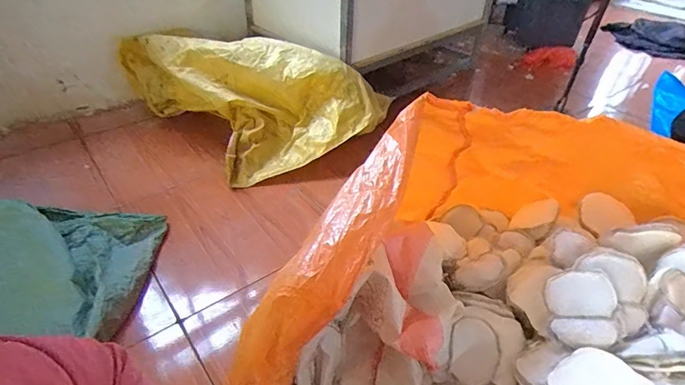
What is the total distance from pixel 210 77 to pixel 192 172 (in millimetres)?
383

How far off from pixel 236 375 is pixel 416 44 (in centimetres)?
177.6

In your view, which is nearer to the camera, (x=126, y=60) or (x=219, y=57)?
(x=219, y=57)

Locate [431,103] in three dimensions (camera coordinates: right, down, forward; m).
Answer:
(0.185, -0.186, 0.875)

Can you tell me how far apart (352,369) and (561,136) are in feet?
2.636

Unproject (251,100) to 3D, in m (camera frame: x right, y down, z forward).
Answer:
(-0.358, -0.363, 1.658)

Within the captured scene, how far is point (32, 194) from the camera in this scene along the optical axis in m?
1.577

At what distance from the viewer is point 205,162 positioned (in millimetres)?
1728

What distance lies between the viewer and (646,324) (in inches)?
34.60

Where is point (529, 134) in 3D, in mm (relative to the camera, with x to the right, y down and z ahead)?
(478, -147, 1075)

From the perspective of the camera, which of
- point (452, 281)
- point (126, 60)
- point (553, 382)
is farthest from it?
point (126, 60)

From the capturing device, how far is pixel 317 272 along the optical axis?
28.00 inches

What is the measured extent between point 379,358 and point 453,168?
1.651ft

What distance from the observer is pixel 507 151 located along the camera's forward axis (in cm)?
108.5

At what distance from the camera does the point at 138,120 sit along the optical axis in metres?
1.864

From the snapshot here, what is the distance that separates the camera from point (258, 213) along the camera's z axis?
159.2cm

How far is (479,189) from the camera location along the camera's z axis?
118.4 centimetres

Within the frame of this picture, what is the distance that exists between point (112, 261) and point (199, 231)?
0.285 metres

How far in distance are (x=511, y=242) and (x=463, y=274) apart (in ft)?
0.748

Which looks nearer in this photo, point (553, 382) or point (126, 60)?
point (553, 382)

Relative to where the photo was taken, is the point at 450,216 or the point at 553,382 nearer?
the point at 553,382

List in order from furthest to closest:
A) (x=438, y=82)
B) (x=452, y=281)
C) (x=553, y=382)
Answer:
(x=438, y=82)
(x=452, y=281)
(x=553, y=382)

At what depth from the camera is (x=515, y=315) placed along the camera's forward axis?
974 mm
